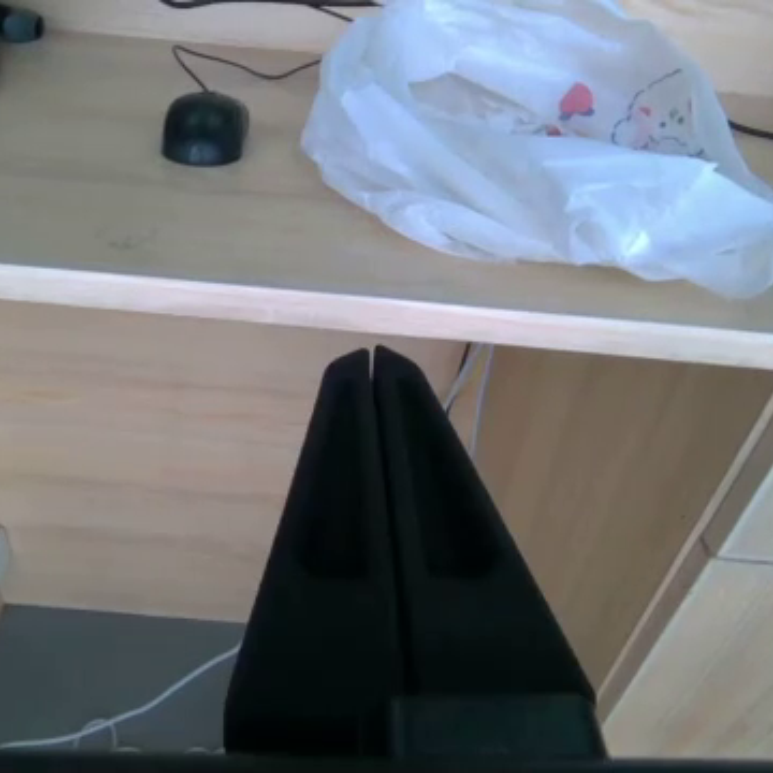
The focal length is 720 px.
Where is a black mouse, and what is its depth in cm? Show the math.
Pixel: (205, 119)
Edge pixels: (164, 124), (245, 134)
Size in the image = √((245 − 164)² + (134 − 124)²) = 82 px
Physical size ≈ 4.9 cm
Depth = focal length × physical size ÷ size in the image = 720 × 4.9 ÷ 82 = 43.0 cm
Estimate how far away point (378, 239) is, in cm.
36.0
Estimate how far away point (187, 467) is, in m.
1.016
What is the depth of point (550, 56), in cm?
50.8
